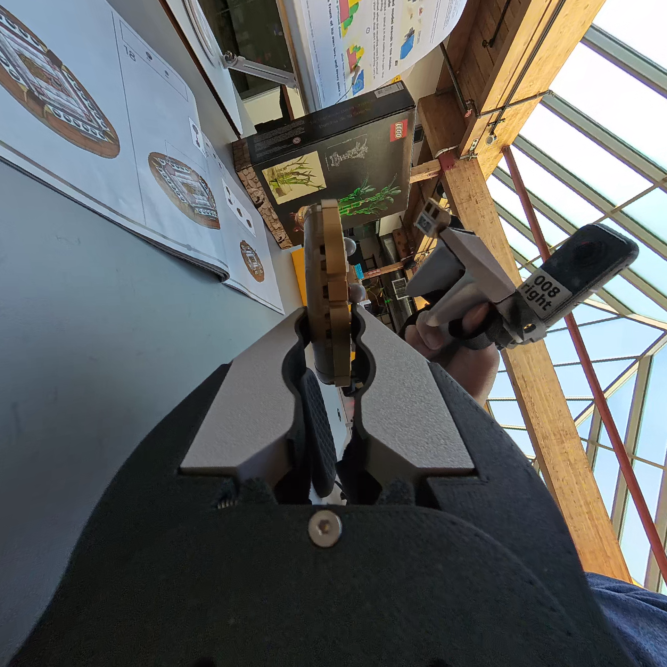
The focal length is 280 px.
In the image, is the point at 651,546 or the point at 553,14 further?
the point at 651,546

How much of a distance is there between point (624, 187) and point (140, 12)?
19.921ft

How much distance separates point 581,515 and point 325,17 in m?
5.558

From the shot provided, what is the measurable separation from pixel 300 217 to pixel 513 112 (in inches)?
203.51

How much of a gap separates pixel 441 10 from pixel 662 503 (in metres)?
6.694

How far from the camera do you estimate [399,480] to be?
0.060m

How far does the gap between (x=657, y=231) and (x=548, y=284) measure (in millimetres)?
6235

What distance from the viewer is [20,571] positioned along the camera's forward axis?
0.267 ft

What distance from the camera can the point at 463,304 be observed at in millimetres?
197

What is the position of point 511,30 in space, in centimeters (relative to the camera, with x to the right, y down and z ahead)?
(185.9, -315.9, 291.6)

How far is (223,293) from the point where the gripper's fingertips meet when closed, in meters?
0.148

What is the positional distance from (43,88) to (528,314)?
0.952 feet

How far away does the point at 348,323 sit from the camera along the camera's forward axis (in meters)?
0.119

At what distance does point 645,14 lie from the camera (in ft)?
9.179

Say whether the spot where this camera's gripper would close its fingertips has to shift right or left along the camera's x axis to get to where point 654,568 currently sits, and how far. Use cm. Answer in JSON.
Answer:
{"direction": "right", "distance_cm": 455.6}

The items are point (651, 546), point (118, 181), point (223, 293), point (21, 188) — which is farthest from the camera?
point (651, 546)

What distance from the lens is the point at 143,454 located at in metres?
0.067

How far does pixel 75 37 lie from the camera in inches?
6.20

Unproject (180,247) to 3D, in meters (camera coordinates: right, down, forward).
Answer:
(-0.107, -0.060, 0.195)

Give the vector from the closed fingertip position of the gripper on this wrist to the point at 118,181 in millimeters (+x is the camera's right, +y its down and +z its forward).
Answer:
(-122, -72, 7)

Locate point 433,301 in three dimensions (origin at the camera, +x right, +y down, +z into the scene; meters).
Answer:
(0.086, -0.028, 0.242)

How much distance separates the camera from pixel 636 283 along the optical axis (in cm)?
479.7

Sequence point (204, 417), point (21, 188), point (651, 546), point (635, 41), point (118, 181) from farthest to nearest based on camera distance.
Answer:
point (651, 546), point (635, 41), point (118, 181), point (21, 188), point (204, 417)

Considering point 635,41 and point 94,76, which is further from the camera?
point 635,41

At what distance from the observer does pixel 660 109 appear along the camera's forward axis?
3.186m

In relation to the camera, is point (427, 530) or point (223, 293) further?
point (223, 293)

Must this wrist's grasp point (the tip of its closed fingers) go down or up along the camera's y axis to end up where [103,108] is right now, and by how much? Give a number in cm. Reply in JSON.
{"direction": "up", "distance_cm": 11.8}
